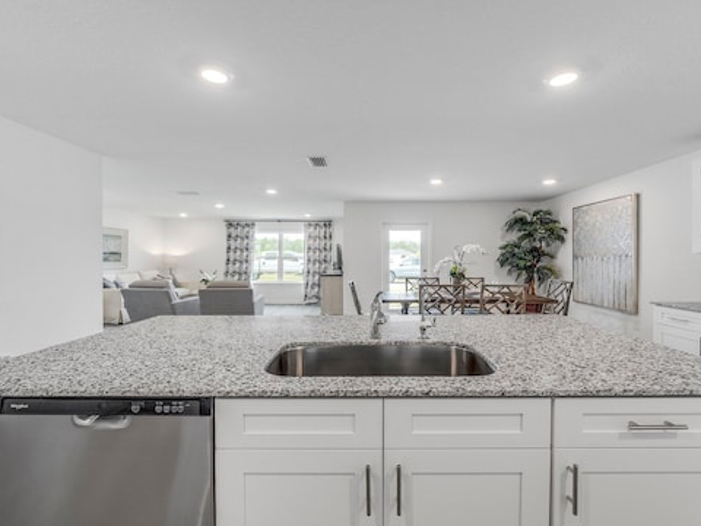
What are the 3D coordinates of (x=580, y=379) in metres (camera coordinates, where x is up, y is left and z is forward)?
(-0.35, -0.70, 1.18)

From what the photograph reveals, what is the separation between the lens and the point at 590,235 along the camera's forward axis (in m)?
5.18

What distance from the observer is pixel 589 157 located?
151 inches

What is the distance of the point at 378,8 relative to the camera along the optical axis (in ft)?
5.22

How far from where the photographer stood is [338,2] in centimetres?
156

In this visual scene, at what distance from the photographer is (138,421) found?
1.16m

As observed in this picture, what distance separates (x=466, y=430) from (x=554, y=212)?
6.13 meters

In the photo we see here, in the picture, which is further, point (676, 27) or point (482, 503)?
point (676, 27)

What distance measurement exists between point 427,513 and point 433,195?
18.1 ft

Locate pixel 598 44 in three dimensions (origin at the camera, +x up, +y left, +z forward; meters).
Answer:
(1.01, -1.15, 1.80)

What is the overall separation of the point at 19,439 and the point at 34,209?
2910 millimetres

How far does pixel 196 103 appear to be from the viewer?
8.59ft

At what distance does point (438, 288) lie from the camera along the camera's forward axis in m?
4.52

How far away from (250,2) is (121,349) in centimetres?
146

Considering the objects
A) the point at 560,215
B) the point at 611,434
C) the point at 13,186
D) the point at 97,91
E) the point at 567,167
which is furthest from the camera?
the point at 560,215

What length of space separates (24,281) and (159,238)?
7.11m

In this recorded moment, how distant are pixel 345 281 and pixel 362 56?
5.44m

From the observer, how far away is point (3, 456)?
1179 millimetres

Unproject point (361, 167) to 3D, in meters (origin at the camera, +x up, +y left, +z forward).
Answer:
(1.05, -0.13, 4.36)

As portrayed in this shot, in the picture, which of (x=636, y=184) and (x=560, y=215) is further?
(x=560, y=215)

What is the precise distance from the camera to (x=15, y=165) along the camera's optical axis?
3209 mm

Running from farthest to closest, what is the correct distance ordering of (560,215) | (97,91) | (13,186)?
(560,215)
(13,186)
(97,91)

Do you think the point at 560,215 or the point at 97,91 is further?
the point at 560,215
